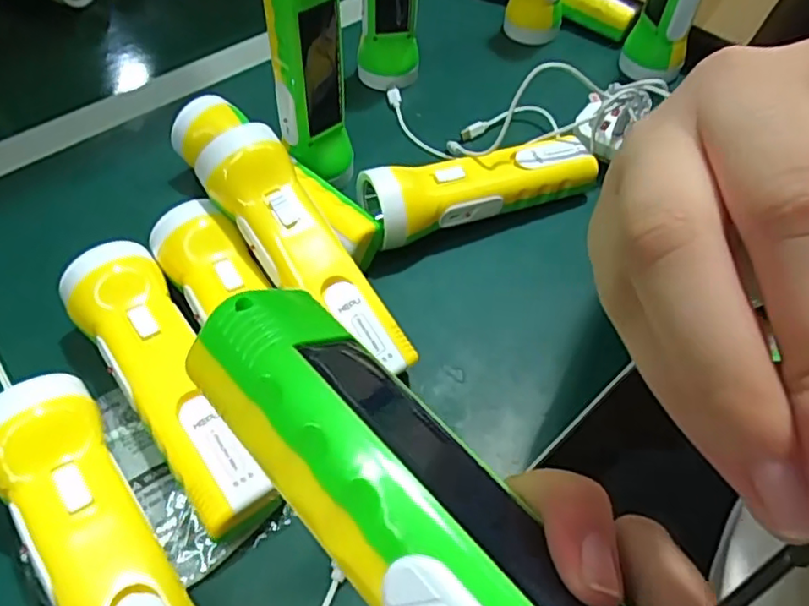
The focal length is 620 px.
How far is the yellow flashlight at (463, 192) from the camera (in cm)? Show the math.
Edge pixels: (369, 211), (597, 160)
Physical size: about 15.9 cm
Size in pixels = sqrt((597 - 369)^2 + (211 - 160)^2) = 234 px
Distance from the camera = focal length * physical size / size in pixels = 620 * 15.9 / 234 = 42.1 cm
